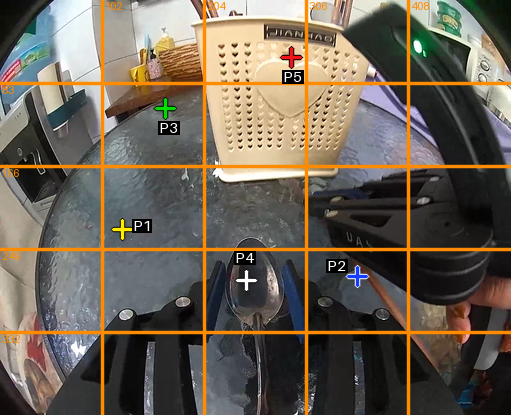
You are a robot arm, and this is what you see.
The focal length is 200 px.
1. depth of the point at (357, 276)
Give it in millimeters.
approximately 135 mm
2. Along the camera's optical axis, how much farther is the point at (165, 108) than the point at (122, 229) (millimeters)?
approximately 207 mm
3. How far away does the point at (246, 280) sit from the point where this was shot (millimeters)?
approximately 120 mm
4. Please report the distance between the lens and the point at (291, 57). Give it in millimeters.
approximately 105 mm
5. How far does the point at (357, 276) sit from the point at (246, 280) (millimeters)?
approximately 88 mm
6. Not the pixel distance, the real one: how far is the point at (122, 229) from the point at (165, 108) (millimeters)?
approximately 342 mm
